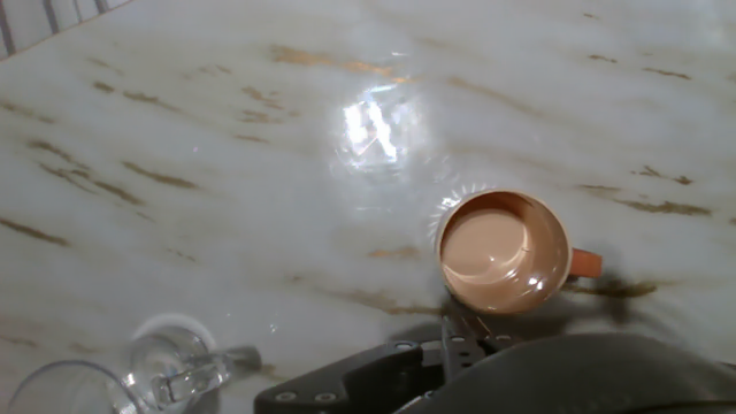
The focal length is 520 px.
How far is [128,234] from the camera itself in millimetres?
454

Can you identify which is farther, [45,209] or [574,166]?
[45,209]

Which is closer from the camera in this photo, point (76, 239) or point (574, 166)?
point (574, 166)

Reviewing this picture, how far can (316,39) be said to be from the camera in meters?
0.440

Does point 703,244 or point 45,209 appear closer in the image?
point 703,244

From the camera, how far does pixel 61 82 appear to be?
1.501 ft

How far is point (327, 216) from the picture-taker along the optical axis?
44.1 cm

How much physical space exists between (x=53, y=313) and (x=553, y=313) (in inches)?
16.96

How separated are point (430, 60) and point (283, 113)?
131 millimetres

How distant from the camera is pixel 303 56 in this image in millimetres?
441

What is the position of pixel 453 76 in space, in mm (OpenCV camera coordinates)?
(65, -110, 431)

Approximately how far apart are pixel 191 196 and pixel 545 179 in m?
0.299

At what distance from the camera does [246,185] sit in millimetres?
446

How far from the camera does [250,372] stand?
447mm

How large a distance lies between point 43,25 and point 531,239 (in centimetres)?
46.3

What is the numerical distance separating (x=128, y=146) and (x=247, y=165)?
107mm

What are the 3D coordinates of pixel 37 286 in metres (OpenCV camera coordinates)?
(-0.298, 0.068, 0.460)

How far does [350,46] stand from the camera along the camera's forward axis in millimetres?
438

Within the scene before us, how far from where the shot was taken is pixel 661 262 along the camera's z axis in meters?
0.422

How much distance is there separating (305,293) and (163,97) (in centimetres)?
20.9

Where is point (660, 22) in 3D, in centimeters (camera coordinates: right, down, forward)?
(22.9, -15.0, 41.9)
